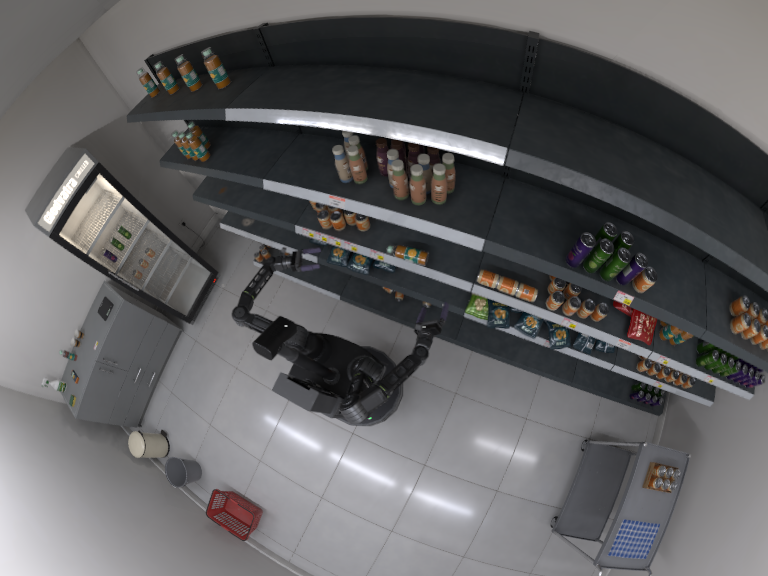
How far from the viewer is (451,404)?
2.292 meters

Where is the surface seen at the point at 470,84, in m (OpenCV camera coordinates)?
(0.267, -0.629, 0.827)

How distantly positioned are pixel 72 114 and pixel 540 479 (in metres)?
4.593

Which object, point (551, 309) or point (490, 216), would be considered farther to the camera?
point (551, 309)

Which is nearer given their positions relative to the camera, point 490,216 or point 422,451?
point 490,216

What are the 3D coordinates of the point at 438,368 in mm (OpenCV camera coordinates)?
(425, 627, 2418)

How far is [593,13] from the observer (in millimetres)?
491

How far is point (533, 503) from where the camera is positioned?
1.868 metres

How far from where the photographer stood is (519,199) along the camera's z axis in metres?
1.109

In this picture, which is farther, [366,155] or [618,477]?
[618,477]

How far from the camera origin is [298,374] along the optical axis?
1.613 meters

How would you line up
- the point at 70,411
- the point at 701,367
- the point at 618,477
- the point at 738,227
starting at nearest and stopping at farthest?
1. the point at 738,227
2. the point at 701,367
3. the point at 618,477
4. the point at 70,411

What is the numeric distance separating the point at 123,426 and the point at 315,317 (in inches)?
100.07

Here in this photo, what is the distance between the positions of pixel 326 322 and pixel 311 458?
1148 mm

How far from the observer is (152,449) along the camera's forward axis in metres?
2.130

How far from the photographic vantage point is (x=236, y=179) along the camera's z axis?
1.401m

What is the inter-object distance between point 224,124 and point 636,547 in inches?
136.46

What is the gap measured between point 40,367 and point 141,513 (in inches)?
63.56

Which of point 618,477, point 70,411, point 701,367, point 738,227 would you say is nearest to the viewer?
point 738,227

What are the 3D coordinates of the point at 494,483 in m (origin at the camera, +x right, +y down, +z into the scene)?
(0.827, 1.464, 1.991)

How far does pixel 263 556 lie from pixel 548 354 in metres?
2.803

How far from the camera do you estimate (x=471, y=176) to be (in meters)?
1.179

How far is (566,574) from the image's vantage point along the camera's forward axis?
1.529 m
